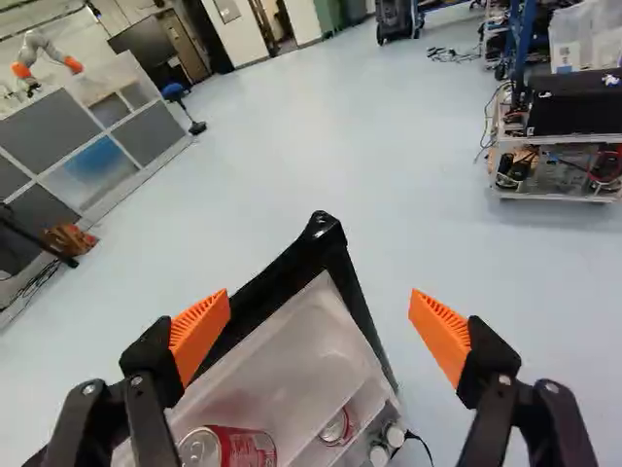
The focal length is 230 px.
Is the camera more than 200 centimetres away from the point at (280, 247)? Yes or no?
no
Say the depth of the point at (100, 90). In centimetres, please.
The depth is 251.1 centimetres.
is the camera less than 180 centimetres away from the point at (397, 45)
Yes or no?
no
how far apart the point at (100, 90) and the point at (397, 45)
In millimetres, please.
Around 4062 millimetres, point to point.
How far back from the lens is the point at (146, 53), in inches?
I'd estimate 213.5 inches.
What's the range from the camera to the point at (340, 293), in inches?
Its depth is about 9.2 inches.
